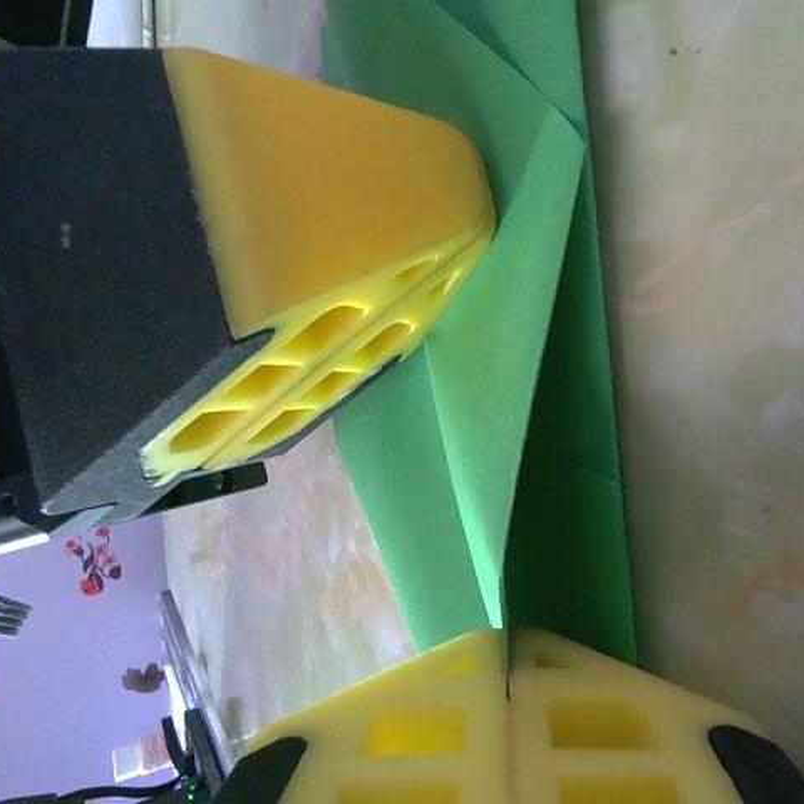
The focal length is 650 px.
Operator: Is the bright green paper sheet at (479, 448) on the gripper's line, within 1 cm?
Robot: No
Operator: How far ahead of the fingertips, along the gripper's axis, is the bright green paper sheet?
Robot: 2.0 cm
